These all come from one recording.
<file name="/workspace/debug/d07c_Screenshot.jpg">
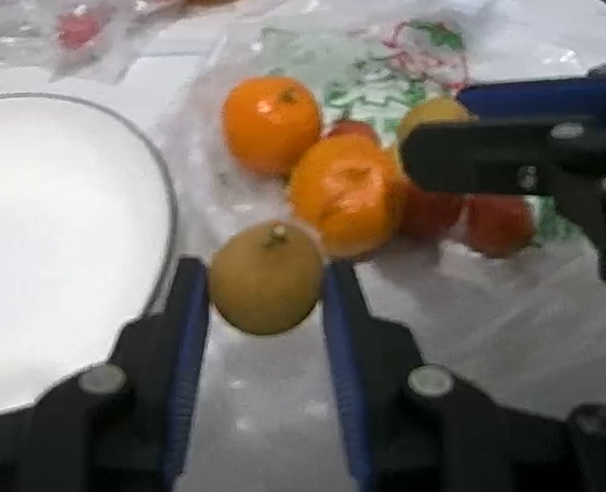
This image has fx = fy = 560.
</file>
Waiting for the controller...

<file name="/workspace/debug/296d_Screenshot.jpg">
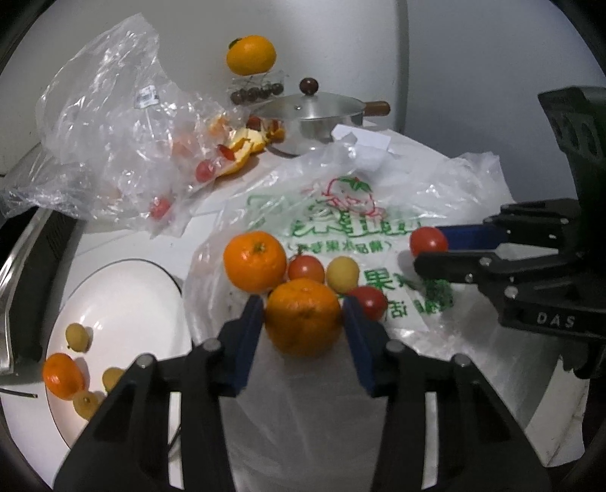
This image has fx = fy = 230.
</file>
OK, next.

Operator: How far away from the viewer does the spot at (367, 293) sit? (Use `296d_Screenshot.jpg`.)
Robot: 132 millimetres.
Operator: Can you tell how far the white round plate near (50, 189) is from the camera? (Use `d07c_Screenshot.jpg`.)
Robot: 225 millimetres.
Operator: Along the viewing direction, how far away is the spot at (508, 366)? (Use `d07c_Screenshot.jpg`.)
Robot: 186 millimetres.
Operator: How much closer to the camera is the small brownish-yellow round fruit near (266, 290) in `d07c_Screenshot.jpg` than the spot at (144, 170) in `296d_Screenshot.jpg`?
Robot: 88 millimetres.
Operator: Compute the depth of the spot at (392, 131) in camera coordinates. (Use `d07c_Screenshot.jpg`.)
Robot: 266 millimetres.
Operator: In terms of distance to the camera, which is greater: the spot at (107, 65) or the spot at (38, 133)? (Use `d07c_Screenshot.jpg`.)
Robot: The spot at (107, 65).
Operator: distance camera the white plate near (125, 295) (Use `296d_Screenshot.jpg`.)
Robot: 155 millimetres.
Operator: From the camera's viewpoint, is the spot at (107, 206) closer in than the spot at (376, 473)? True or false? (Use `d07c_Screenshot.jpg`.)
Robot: False.
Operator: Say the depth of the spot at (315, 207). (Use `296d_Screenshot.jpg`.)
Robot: 212 millimetres.
